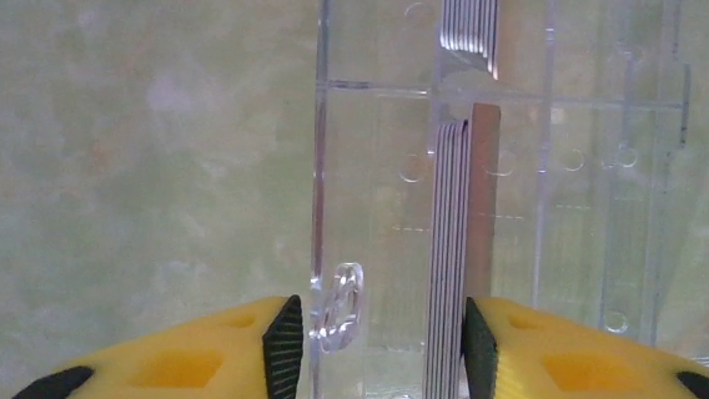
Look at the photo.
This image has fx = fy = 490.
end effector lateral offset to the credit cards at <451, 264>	right 1.3 centimeters
